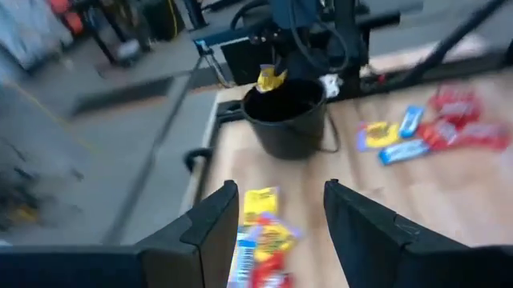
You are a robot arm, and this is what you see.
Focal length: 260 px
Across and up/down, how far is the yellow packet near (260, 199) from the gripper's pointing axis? 0.7 cm left, then 22.1 cm down
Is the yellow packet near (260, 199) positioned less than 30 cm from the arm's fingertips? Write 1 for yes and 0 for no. 0
